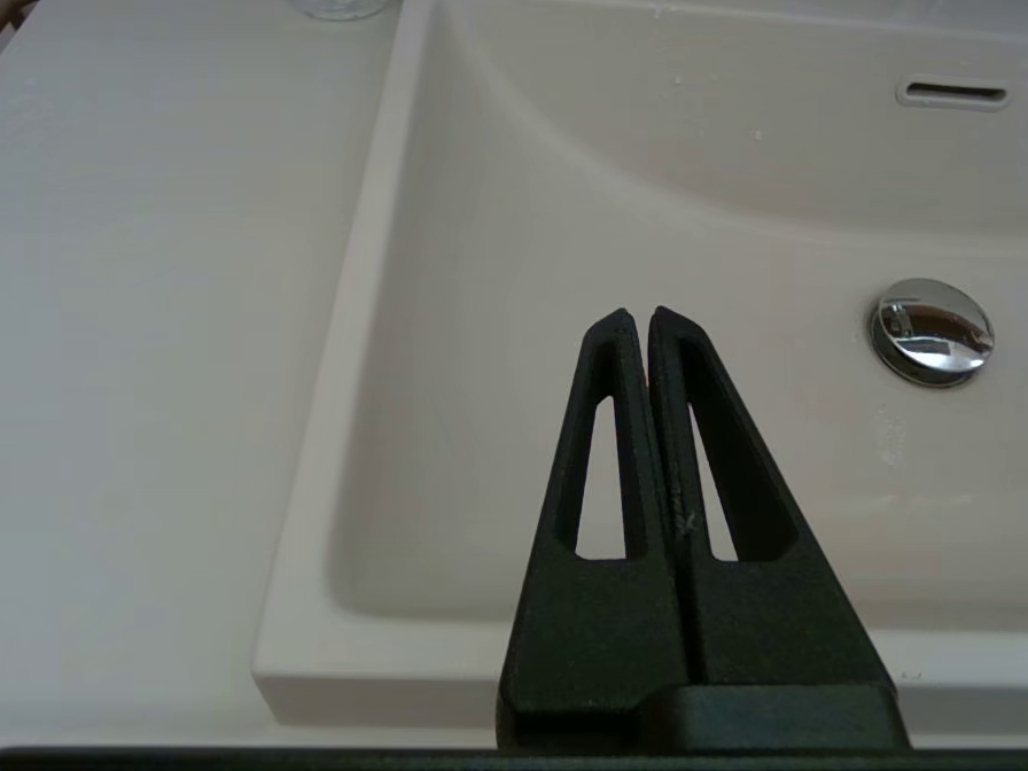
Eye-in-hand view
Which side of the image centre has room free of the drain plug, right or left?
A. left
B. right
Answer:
A. left
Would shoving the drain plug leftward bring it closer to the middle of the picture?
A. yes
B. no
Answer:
A. yes
